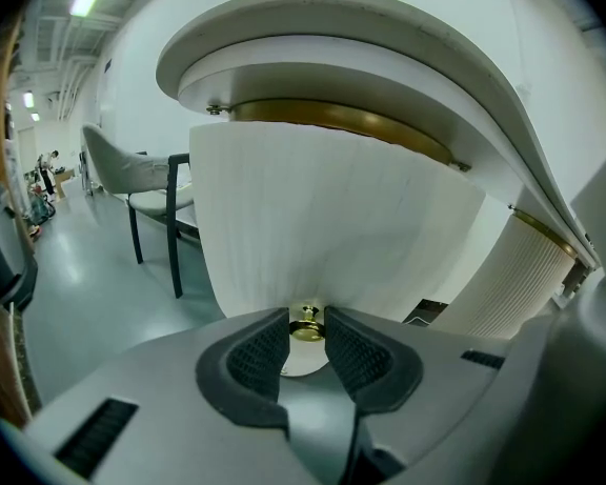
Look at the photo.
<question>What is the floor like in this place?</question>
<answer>It is a smooth, slightly shiny grey-green floor.</answer>
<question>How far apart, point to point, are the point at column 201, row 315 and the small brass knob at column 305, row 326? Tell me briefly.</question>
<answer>They're about 76.6 centimetres apart.</answer>
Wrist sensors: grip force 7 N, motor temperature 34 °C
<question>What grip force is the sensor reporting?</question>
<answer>7 N</answer>
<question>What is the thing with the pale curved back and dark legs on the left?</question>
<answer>It is a chair.</answer>
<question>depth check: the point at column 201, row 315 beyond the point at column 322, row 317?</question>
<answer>Yep</answer>
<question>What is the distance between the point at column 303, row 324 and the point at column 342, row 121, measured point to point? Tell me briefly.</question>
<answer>Best guess: 15.6 centimetres.</answer>
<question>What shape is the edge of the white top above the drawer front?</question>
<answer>It looks curved, like an arc, in this wide-angle view.</answer>
